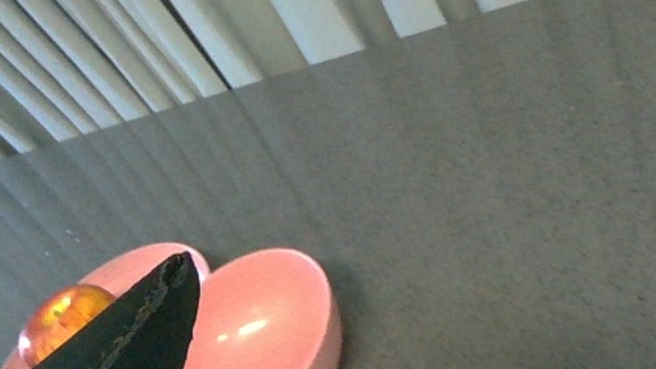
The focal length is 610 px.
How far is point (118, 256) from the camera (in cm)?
59.4
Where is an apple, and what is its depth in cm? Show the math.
Position in the image: (75, 305)
Opposite edges: (19, 351), (96, 287)
Size in the image = √((96 - 19)² + (351 - 287)²) = 100 px
True size ≈ 7.2 cm
Depth = focal length · true size / size in the image = 610 · 7.2 / 100 = 43.9 cm
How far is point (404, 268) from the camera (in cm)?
42.3
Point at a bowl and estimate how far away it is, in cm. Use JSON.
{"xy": [262, 362], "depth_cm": 40.1}
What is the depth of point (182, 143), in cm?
72.0
